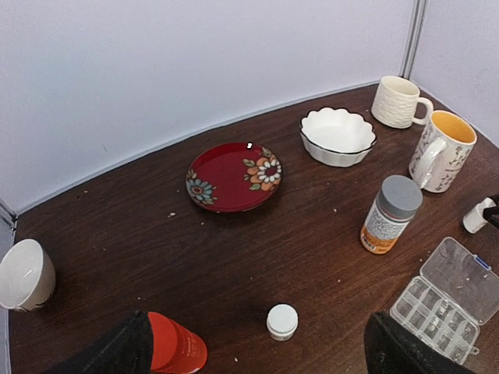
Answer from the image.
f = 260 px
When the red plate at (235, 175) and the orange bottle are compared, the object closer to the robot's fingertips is the orange bottle.
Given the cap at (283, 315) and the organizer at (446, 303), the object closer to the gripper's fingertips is the cap.
